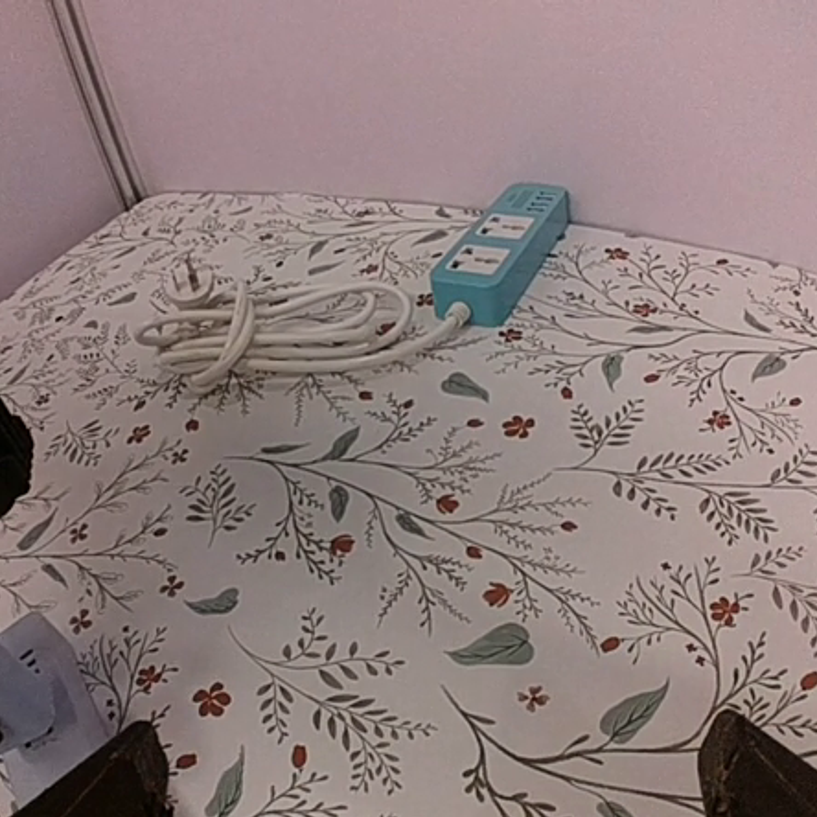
(1) Is the pale blue power strip inside a full-height crop that spans from the image's left edge to the gripper?
Solution: no
(2) Would shifting the gripper slightly rightward, as seen by the camera, bring it nearer to the pale blue power strip?
Solution: yes
